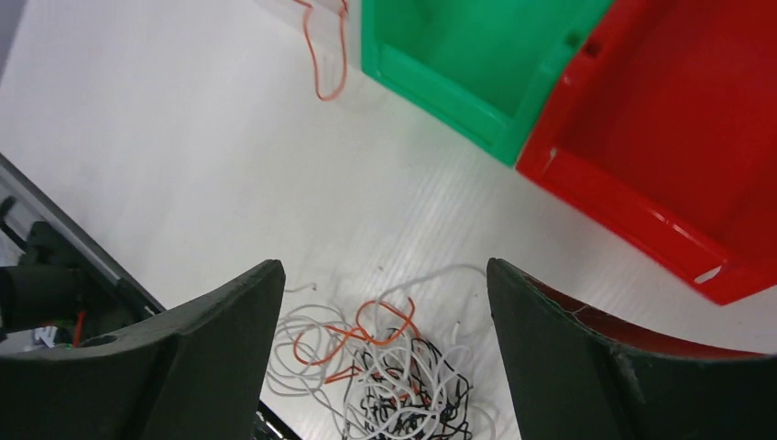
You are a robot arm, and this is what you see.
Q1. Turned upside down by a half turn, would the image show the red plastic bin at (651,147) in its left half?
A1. yes

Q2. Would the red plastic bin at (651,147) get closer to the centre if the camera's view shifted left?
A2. no

